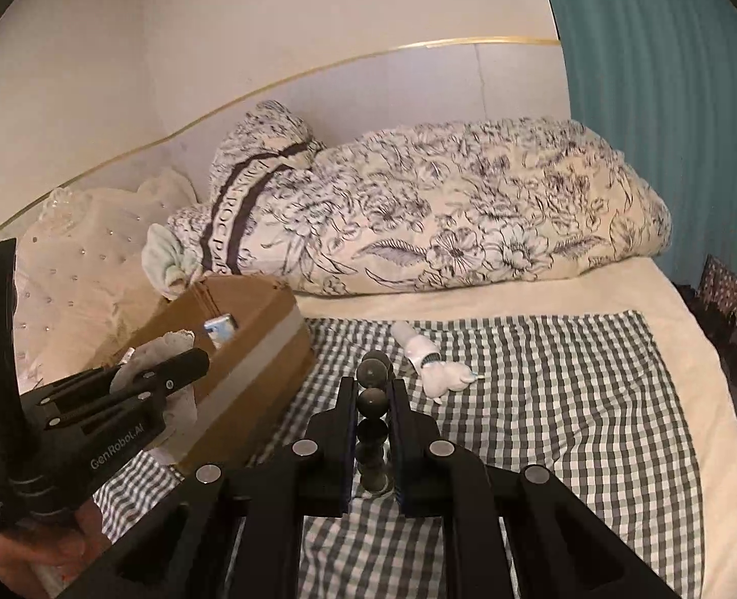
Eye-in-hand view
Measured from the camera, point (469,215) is 54.2 centimetres away.
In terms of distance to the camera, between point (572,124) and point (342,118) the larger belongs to point (342,118).
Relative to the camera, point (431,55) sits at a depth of 89.5 centimetres.
